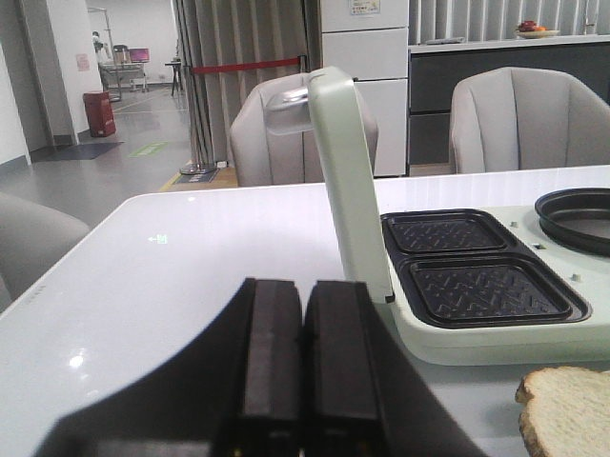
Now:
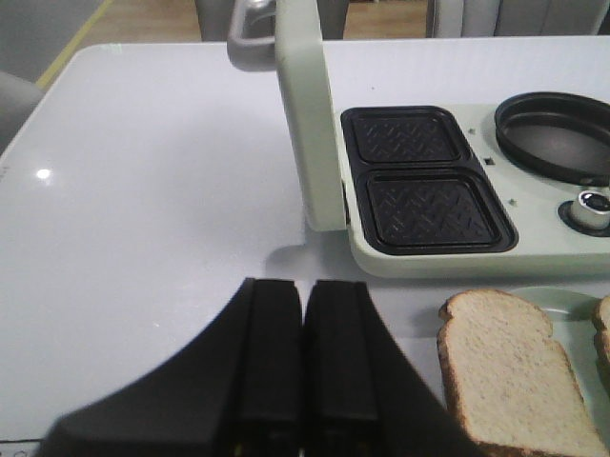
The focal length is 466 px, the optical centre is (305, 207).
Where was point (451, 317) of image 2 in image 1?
[531, 396]
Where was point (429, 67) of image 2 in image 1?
[459, 195]
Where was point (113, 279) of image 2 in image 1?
hidden
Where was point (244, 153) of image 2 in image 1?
[280, 266]
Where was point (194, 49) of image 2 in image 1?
[235, 192]
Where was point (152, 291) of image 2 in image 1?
hidden
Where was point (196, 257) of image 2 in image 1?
hidden
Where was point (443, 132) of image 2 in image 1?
[484, 228]
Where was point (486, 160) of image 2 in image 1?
[536, 246]
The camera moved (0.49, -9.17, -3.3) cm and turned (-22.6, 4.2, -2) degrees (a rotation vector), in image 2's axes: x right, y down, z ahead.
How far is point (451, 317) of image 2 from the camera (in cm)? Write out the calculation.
In image 1: (531, 396)
Lens distortion: small
Corrected for the turn = (531, 396) rotated by (22.6, -4.2, 2) degrees = (472, 206)
Disparity in y = 206 − 317 = -111 px
Pixels from centre = 206 − 207 = -1 px
Depth = (focal length × move down − pixels from centre × move ahead) / disparity = (466 × (-9.17) − (-1) × (-3.3)) / (-111) = (-4273.22 − 3.3) / (-111) = -4276.52 / (-111) = 38.5 cm
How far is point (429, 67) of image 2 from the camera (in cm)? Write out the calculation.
In image 1: (459, 195)
Lens distortion: small
Corrected for the turn = (459, 195) rotated by (22.6, -4.2, 2) degrees = (437, 7)
Disparity in y = 7 − 67 = -60 px
Pixels from centre = 7 − 207 = -200 px
Depth = (focal length × move down − pixels from centre × move ahead) / disparity = (466 × (-9.17) − (-200) × (-3.3)) / (-60) = (-4273.22 − 660) / (-60) = -4933.22 / (-60) = 82.2 cm
